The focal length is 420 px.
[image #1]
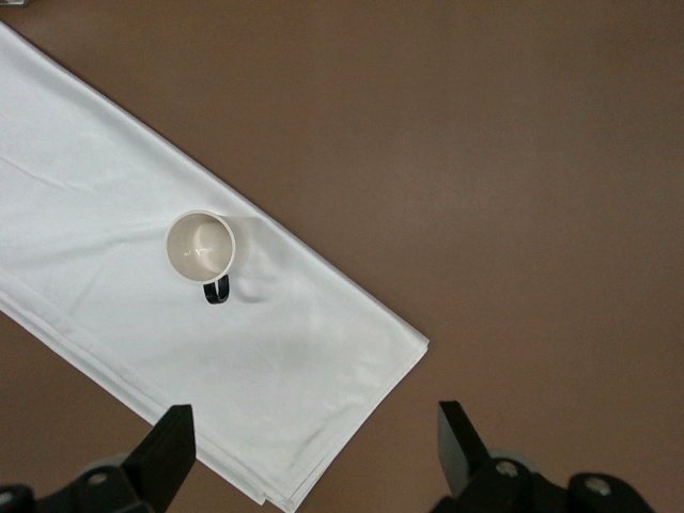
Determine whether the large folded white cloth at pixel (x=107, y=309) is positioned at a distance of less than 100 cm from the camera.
Yes
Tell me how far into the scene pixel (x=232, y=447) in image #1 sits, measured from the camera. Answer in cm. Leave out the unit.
51
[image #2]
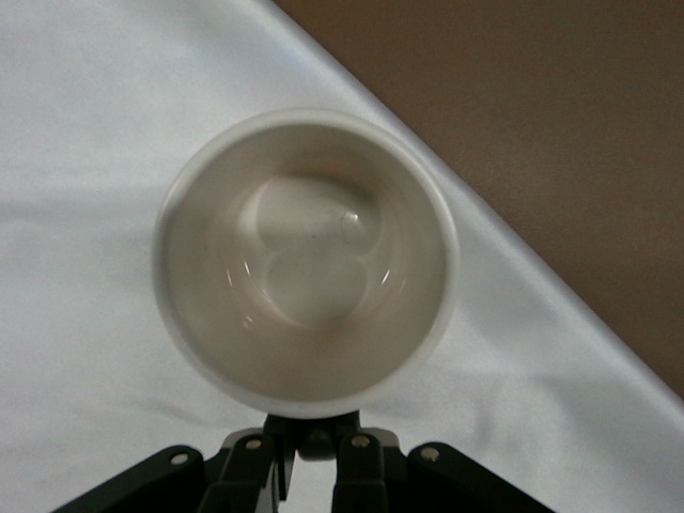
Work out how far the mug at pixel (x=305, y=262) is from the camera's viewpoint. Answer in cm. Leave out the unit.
18
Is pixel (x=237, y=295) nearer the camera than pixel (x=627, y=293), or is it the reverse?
pixel (x=237, y=295)
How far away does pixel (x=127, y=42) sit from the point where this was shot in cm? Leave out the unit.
22
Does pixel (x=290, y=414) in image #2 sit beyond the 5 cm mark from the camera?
Yes
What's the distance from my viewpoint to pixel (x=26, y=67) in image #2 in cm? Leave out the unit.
22
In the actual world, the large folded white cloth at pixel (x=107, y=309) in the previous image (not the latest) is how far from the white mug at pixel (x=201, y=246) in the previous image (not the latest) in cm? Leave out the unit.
15
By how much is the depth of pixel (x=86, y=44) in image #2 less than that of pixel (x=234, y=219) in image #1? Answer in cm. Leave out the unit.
26
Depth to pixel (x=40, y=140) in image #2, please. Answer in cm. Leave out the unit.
22
